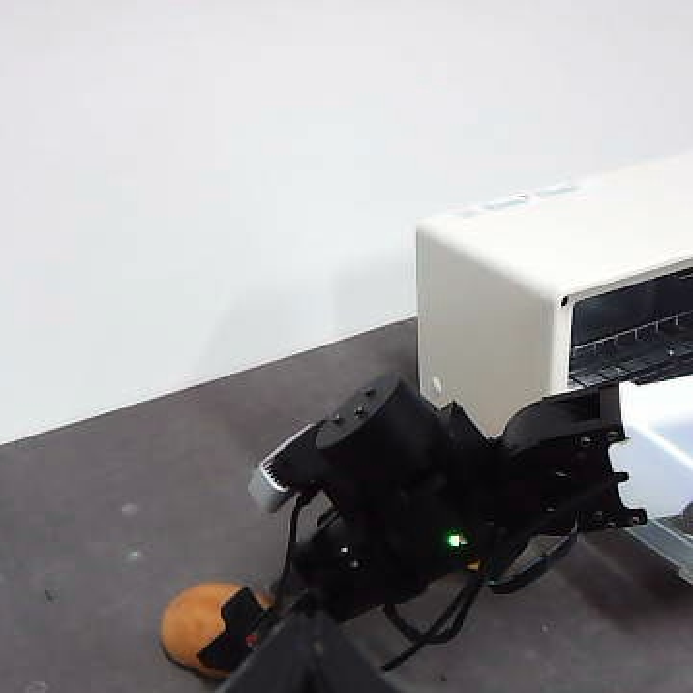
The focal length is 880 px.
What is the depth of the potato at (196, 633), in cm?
60.0
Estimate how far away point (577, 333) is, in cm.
84.7
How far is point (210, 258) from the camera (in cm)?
93.2
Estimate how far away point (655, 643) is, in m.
0.60
